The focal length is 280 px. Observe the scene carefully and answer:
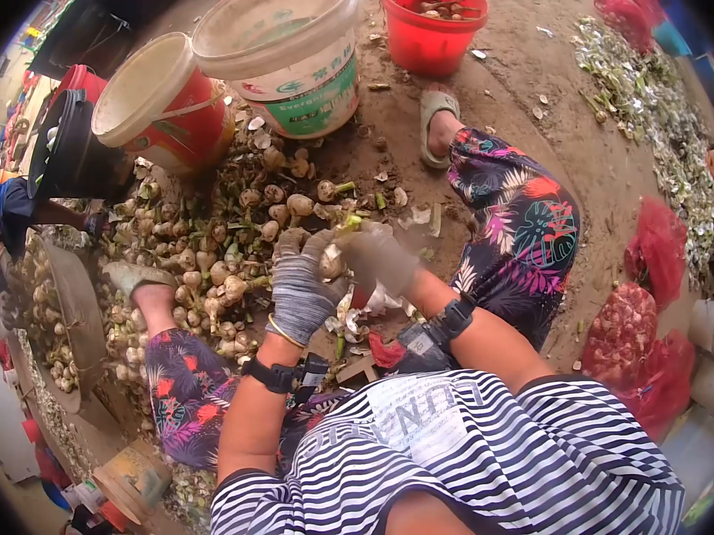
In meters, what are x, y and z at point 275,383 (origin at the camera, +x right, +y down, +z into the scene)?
(-0.100, 0.139, 0.301)

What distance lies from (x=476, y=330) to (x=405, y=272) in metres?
0.110

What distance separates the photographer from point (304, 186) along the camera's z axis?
2.144 ft

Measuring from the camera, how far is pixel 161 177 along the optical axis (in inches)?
28.26

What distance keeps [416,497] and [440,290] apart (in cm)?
23.6

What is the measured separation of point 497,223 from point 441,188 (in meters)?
0.351

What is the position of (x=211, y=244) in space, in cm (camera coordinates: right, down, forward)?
(-37.9, -6.2, 64.6)

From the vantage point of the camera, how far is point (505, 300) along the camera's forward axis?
309 millimetres

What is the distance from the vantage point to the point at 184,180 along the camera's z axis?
0.690 metres

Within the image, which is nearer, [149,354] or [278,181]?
[149,354]

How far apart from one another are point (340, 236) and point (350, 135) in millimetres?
404

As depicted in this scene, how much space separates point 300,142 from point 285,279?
481 mm

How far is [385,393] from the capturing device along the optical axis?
0.295m

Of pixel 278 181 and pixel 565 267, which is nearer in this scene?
pixel 565 267

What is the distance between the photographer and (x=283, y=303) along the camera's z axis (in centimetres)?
32.9

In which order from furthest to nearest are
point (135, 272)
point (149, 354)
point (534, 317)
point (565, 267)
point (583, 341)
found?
point (583, 341) > point (135, 272) > point (149, 354) > point (534, 317) > point (565, 267)

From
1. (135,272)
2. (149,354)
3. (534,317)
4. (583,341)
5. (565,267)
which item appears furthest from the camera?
(583,341)

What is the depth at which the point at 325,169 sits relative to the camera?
65.7 centimetres

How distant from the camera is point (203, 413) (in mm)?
388

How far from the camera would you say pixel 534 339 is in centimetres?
30.1

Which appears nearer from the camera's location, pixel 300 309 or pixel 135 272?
pixel 300 309

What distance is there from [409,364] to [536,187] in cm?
31.0

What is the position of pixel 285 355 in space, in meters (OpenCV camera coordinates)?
(-0.086, 0.104, 0.310)
